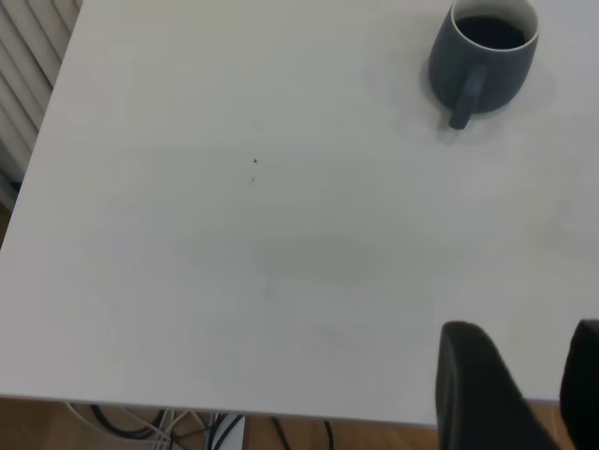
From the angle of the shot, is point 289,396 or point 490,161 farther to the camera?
point 490,161

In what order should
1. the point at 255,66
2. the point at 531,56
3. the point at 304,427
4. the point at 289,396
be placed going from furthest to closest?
the point at 304,427 → the point at 255,66 → the point at 531,56 → the point at 289,396

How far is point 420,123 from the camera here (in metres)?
0.56

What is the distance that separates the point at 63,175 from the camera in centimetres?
55.1

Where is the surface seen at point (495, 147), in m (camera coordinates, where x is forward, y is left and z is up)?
(0.549, -0.181, 0.080)

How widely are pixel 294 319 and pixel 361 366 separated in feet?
0.22

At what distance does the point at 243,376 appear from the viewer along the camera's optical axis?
0.47 meters

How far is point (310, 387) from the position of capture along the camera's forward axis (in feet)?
1.51

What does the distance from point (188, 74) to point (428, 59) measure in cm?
24.9

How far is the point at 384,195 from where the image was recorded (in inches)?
20.91

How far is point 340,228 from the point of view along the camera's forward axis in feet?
1.70

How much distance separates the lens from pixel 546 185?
530 mm

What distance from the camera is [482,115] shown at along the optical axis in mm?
565

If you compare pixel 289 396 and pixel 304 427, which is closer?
pixel 289 396

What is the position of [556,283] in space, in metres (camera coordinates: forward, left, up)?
(0.490, -0.212, -0.044)

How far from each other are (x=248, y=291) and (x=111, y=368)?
12.7 cm

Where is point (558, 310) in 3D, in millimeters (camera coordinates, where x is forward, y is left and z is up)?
(480, -209, -65)

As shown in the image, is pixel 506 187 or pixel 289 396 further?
pixel 506 187

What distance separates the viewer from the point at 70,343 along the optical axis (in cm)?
48.1

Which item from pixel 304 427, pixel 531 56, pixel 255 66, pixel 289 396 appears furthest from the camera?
pixel 304 427

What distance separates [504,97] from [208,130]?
286 mm

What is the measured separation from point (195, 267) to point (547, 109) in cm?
37.1

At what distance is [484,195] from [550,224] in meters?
0.06
